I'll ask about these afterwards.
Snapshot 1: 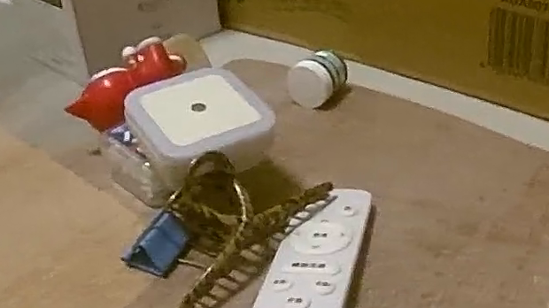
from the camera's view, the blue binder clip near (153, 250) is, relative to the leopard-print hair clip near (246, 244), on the left.
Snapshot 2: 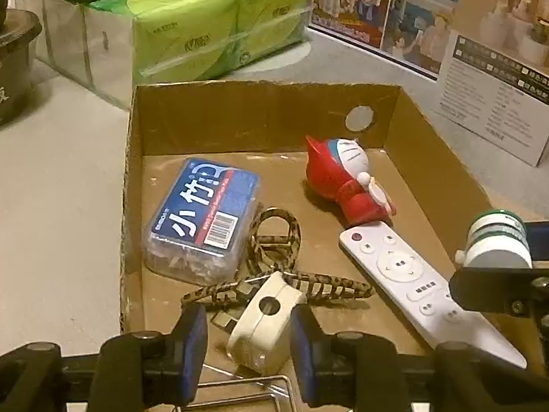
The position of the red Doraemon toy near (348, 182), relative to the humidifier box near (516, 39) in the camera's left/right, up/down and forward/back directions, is 6.9 inches left, 5.2 inches down and 2.3 inches back.
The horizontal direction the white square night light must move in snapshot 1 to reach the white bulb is right.
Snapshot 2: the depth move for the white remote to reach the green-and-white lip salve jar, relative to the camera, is closer
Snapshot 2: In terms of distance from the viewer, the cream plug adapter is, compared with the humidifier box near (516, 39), closer.
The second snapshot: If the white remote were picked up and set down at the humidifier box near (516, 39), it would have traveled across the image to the right.
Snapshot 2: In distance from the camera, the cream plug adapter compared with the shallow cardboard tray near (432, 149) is closer.
